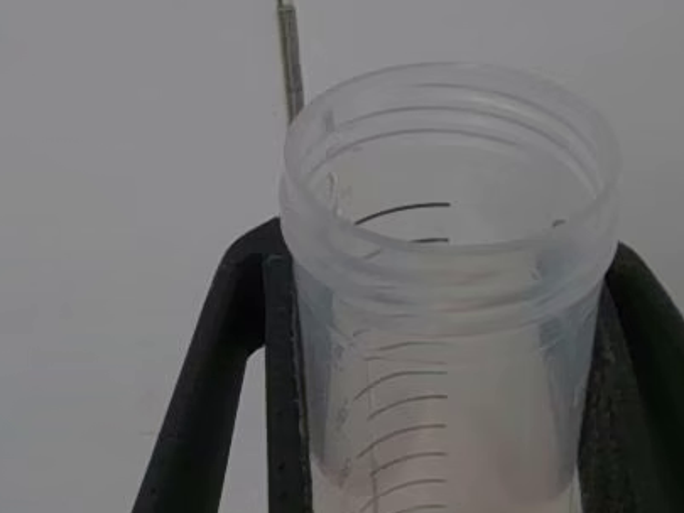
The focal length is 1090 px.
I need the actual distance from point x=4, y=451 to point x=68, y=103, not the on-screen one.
~135 millimeters.
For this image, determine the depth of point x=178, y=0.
~281 millimeters.
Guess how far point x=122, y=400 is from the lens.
~355 millimeters.
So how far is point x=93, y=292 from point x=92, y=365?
~29 millimeters.
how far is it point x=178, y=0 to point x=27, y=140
~61 millimeters.
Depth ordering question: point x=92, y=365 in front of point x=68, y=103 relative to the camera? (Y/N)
N.
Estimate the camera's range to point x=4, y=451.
~368 millimeters.
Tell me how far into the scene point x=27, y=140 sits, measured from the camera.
~304 millimeters.
